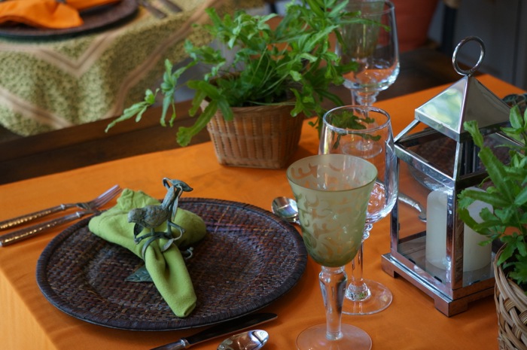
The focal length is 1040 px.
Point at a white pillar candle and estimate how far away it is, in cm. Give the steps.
Location: (440, 235)
Opposite edges: (427, 198), (479, 268)
Apparent size = √((479 − 427)² + (268 − 198)²) = 87 px
Actual size ≈ 9.6 cm
Depth = focal length × actual size ÷ apparent size = 1040 × 9.6 ÷ 87 = 114.8 cm
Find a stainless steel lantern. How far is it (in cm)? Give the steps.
Location: (437, 195)
Opposite edges: (437, 308), (464, 39)
Apparent size = √((464 − 437)² + (308 − 39)²) = 270 px
Actual size ≈ 29.5 cm
Depth = focal length × actual size ÷ apparent size = 1040 × 29.5 ÷ 270 = 113.6 cm
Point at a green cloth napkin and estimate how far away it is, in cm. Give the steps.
Location: (153, 255)
Opposite edges: (117, 199), (194, 306)
Apparent size = √((194 − 117)² + (306 − 199)²) = 132 px
Actual size ≈ 15.5 cm
Depth = focal length × actual size ÷ apparent size = 1040 × 15.5 ÷ 132 = 122.1 cm
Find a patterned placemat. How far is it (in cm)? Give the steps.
Location: (215, 270)
Opposite edges: (41, 288), (306, 254)
Apparent size = √((306 − 41)² + (288 − 254)²) = 267 px
Actual size ≈ 31.0 cm
Depth = focal length × actual size ÷ apparent size = 1040 × 31.0 ÷ 267 = 120.7 cm
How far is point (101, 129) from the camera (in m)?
1.669
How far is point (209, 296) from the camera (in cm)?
116.5
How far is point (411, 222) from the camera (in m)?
1.182
